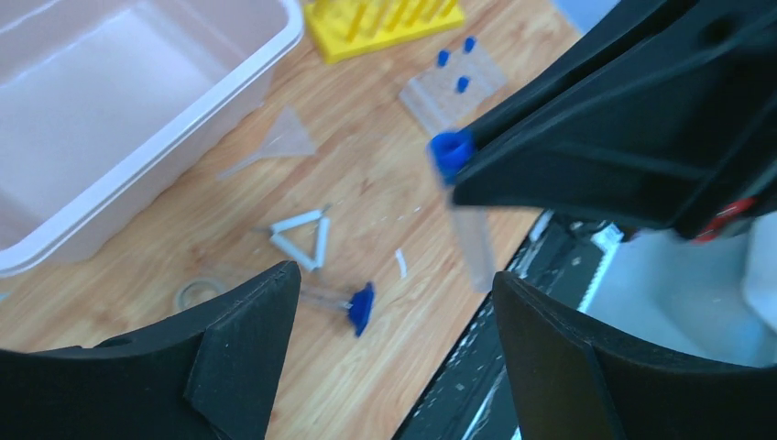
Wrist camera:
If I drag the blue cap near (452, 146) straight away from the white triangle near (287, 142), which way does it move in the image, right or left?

right

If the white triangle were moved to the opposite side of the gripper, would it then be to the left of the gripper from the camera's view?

no

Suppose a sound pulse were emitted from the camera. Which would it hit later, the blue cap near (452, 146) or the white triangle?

the white triangle

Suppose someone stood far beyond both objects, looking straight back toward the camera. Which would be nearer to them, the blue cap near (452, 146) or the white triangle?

the white triangle

